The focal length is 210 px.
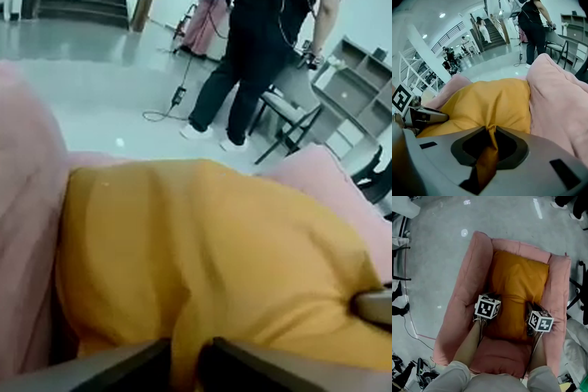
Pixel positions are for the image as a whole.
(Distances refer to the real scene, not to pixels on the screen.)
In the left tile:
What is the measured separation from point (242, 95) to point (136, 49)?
3.642ft

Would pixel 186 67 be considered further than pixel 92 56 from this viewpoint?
Yes

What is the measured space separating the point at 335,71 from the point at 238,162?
1380 mm

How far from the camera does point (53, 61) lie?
0.994 m

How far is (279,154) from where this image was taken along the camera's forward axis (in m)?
2.025

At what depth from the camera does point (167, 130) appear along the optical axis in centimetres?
142.0

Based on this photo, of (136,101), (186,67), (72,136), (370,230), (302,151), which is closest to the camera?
(370,230)

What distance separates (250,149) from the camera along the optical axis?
5.910 ft

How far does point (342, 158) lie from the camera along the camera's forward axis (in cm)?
154.2

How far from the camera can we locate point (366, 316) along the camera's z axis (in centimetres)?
12.7

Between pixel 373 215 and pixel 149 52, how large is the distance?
82.64 inches

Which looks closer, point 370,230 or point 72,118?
point 370,230

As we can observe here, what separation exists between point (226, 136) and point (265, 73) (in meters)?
0.538

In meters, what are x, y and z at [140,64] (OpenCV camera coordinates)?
(-0.372, -0.938, 1.378)

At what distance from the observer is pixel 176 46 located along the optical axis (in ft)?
7.796

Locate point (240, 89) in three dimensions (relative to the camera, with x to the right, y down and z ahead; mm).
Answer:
(274, -670, 1272)

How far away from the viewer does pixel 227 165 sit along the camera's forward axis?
1.451 m
